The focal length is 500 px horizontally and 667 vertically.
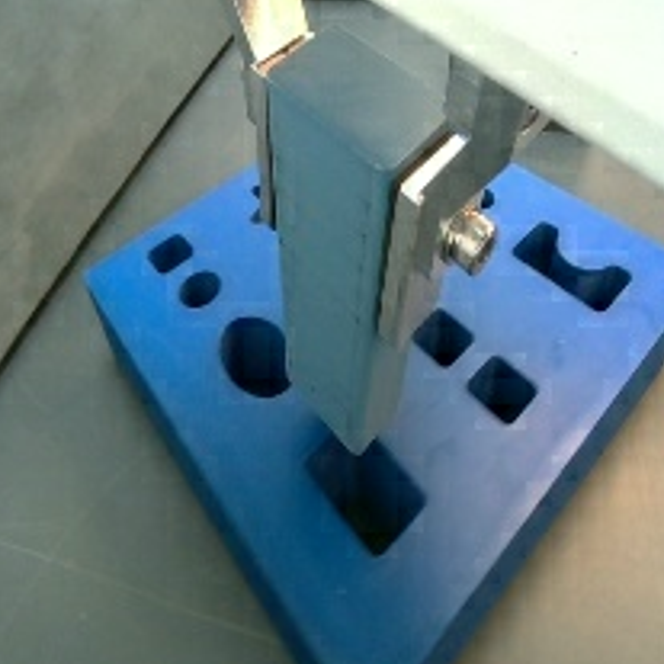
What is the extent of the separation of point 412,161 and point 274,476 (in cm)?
11.8

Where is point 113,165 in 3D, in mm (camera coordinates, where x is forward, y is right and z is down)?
(409, -180, -103)

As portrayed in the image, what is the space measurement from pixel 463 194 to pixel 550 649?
6.31 inches

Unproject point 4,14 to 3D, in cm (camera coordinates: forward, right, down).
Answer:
(37.5, -24.9, -18.1)

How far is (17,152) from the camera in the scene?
352 millimetres

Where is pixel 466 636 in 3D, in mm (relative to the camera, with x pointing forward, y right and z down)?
(196, 53, 90)

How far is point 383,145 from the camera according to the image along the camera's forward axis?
0.113m

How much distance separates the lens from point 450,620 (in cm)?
16.4

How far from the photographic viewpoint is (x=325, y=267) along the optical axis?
14.3 centimetres

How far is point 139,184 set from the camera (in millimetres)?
421

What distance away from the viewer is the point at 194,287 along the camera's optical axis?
0.273 meters

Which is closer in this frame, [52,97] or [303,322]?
[303,322]

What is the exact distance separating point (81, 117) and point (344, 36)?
0.343 m

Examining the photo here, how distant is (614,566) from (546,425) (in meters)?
0.065

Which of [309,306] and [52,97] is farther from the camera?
[52,97]

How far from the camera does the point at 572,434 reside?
0.201 metres

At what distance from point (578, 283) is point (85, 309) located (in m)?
0.305

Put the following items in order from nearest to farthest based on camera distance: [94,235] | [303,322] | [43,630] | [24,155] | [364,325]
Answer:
[364,325] → [303,322] → [43,630] → [24,155] → [94,235]

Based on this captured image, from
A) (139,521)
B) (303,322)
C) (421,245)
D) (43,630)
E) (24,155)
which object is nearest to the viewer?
(421,245)

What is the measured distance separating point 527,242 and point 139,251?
0.707 ft

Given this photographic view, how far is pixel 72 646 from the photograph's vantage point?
0.212 metres

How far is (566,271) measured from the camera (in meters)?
0.262
